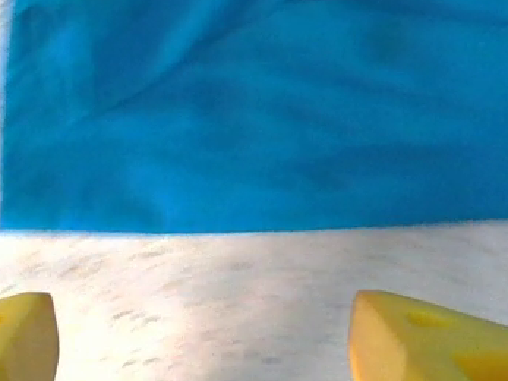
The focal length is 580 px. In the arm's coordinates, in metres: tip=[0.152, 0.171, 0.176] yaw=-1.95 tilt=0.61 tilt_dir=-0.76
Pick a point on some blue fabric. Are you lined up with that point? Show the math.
Blue fabric: pixel (378, 13)
Spot straight below the gripper: (106, 223)
Offset right in the picture ≈ 0.136 m
Offset up in the picture ≈ 0.101 m
Picture right, in the arm's axes = (cos(yaw), sin(yaw)) = (cos(-1.95), sin(-1.95)) = (-0.370, -0.929)
Picture up, in the arm's axes = (-sin(yaw), cos(yaw)) = (0.929, -0.370)
Move = offset right × picture right + offset up × picture up = 0.136 × (-0.370, -0.929) + 0.101 × (0.929, -0.370) = (0.044, -0.164) m
New position = tip + move = (0.152, 0.171) + (0.044, -0.164) = (0.196, 0.007) m
Length of the move = √(0.044² + (-0.164)²) = 0.170 m
Lined up (within 0.02 m)? 0.170 ≥ 0.02, so no
